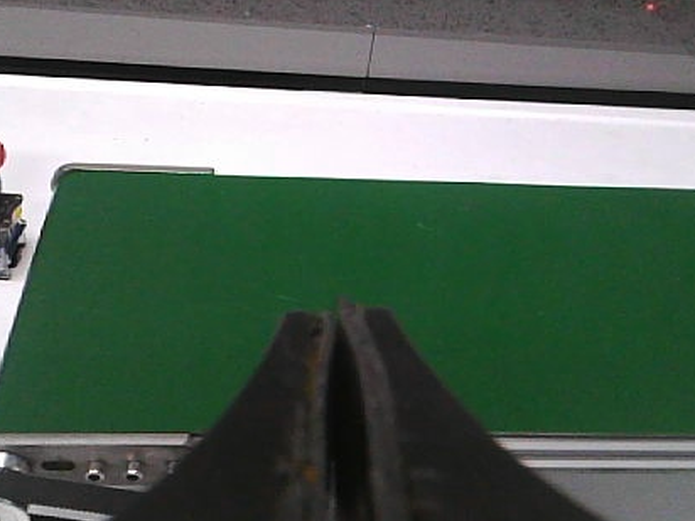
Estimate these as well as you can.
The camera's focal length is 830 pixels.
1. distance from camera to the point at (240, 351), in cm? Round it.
35 cm
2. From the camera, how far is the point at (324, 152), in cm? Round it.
55 cm
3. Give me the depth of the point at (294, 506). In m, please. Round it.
0.07 m
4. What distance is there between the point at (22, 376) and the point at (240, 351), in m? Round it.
0.08 m
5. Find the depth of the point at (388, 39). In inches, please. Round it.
23 in
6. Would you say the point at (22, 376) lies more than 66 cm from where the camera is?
no
